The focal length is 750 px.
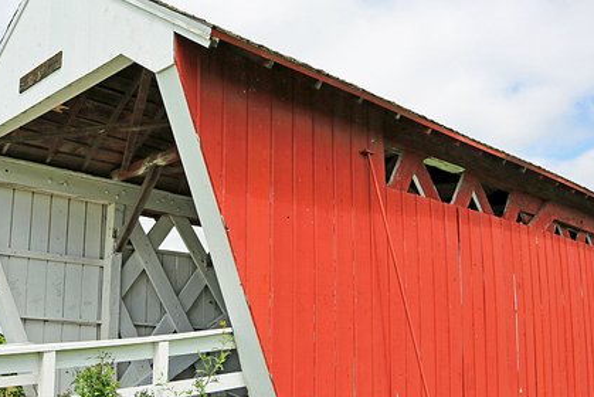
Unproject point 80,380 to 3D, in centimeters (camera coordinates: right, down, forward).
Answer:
(-122, 102, 414)

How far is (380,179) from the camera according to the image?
6.28 meters

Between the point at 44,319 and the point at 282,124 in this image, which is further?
the point at 44,319

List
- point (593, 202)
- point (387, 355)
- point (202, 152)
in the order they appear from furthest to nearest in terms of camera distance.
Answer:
1. point (593, 202)
2. point (387, 355)
3. point (202, 152)

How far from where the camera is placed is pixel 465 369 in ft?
22.8

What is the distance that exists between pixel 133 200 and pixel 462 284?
12.1 ft

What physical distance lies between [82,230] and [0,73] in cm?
207

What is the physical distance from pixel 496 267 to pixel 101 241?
417cm

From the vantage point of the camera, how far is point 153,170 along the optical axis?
7669mm

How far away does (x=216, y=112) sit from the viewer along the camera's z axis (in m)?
4.96

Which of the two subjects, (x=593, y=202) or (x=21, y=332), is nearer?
(x=21, y=332)

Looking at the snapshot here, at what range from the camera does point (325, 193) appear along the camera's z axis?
574cm

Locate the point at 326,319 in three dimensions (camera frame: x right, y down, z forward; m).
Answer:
(0.22, 0.89, 5.52)

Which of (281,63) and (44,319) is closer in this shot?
(281,63)

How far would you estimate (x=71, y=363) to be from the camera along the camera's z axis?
4.50m

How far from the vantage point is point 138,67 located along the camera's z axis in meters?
6.10

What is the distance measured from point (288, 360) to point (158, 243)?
3.99 m

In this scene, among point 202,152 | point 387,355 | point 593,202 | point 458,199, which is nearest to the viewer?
point 202,152

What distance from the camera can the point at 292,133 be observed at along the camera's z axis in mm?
5557

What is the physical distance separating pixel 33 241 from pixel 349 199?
3.50 metres

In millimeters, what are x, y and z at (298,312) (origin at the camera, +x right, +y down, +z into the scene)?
(8, 798, 5257)

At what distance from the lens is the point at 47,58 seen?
233 inches

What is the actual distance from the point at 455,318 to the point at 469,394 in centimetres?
71
